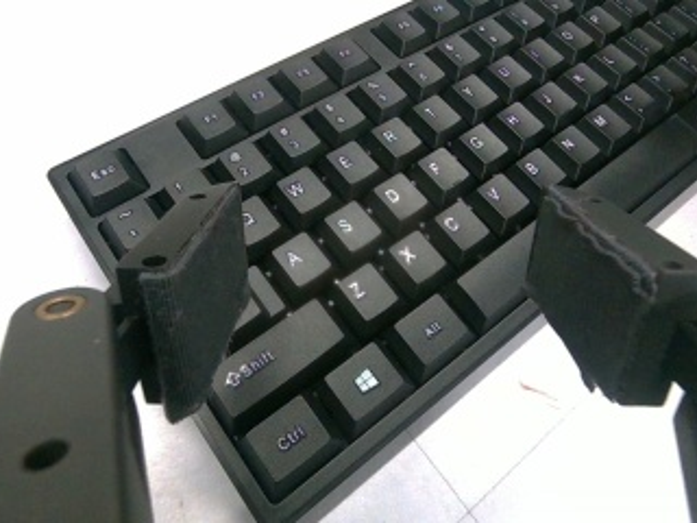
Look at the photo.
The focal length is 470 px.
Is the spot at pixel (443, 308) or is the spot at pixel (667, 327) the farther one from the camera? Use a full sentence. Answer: Ranking the spot at pixel (443, 308) and the spot at pixel (667, 327) by depth, the farther comes out as the spot at pixel (443, 308).
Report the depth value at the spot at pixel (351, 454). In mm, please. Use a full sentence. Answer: By my estimate, the spot at pixel (351, 454) is 120 millimeters from the camera.
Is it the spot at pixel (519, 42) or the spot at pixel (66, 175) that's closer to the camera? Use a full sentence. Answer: Out of the spot at pixel (519, 42) and the spot at pixel (66, 175), closest to the camera is the spot at pixel (66, 175).
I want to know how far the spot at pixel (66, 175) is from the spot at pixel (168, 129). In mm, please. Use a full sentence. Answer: The actual distance between the spot at pixel (66, 175) and the spot at pixel (168, 129) is close to 34 millimeters.
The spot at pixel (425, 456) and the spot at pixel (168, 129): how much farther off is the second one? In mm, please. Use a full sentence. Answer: Seen from the camera, the spot at pixel (168, 129) lies further off than the spot at pixel (425, 456) by about 25 millimeters.
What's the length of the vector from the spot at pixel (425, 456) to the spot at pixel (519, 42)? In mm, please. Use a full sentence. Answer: From the spot at pixel (425, 456) to the spot at pixel (519, 42) it is 161 millimeters.
